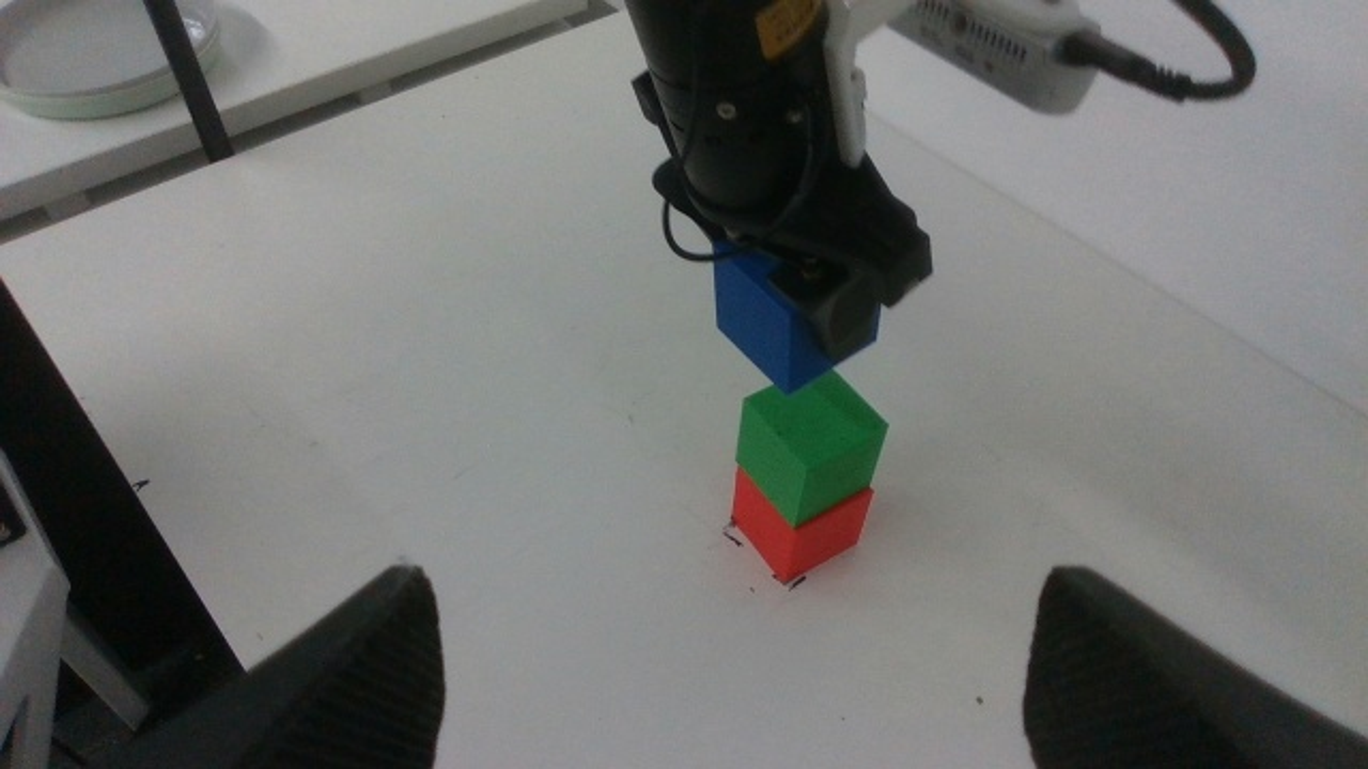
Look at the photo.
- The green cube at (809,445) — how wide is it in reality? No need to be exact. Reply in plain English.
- 67 millimetres, roughly.
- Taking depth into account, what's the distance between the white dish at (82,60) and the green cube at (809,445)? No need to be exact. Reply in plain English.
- Roughly 696 millimetres in a straight line.
